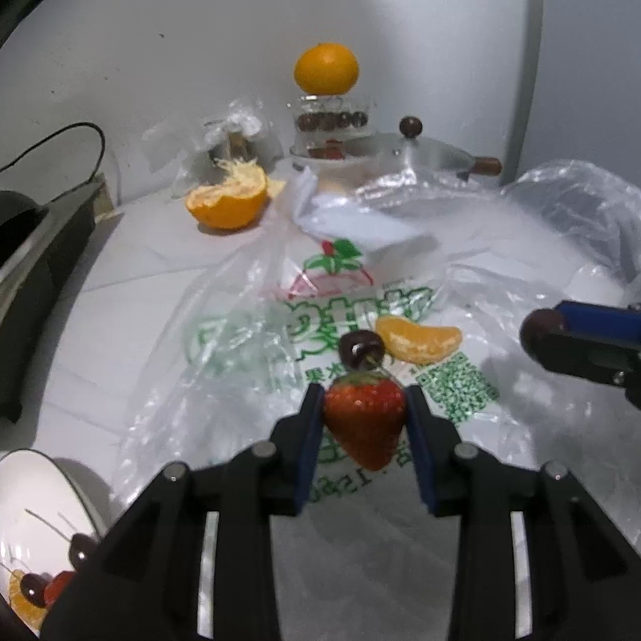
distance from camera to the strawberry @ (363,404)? About 10.1 cm
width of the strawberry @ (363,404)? About 3.0 cm
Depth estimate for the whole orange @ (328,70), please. About 30.7 cm
